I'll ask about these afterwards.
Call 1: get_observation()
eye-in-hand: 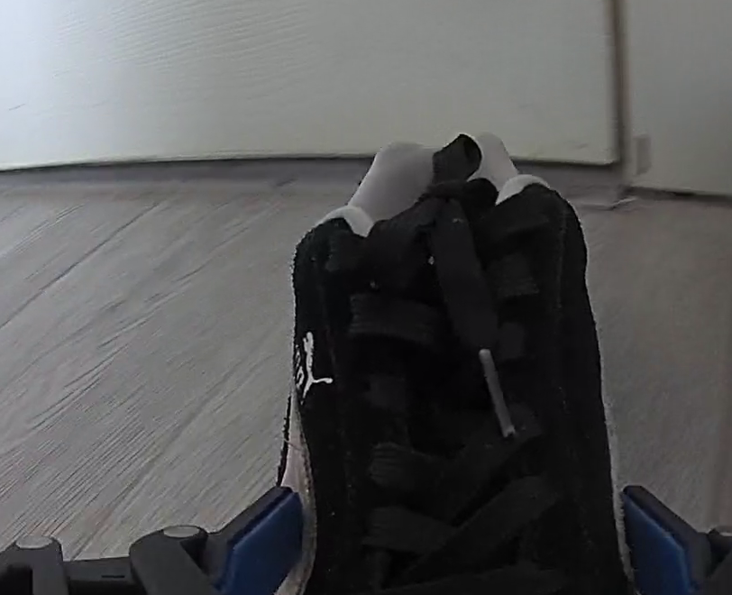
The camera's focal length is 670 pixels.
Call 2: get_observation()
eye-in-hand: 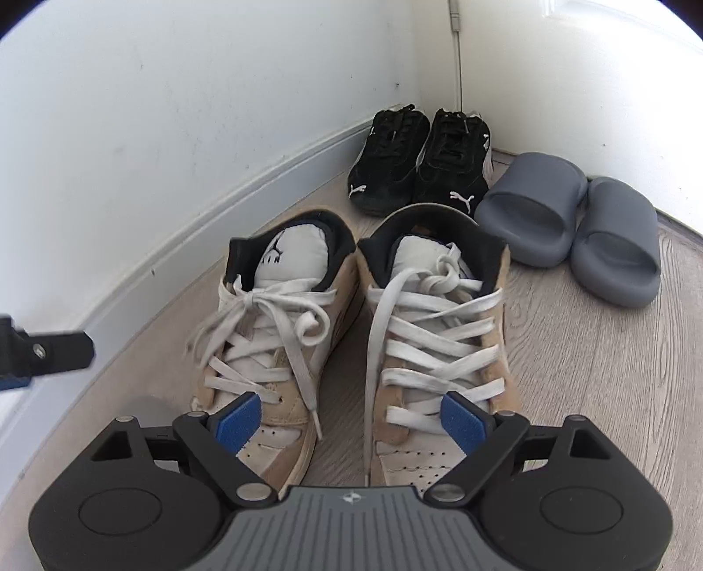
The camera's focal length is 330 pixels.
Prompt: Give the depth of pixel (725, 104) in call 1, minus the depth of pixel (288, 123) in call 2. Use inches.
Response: -6.5 in

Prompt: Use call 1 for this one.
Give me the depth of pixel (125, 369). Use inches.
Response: approx. 11.1 in

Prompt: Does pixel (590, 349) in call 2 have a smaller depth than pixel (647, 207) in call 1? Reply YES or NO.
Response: YES

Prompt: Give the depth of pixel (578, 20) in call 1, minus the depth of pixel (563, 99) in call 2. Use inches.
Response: -5.5 in

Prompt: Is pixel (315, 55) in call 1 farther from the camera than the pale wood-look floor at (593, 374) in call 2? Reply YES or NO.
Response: YES

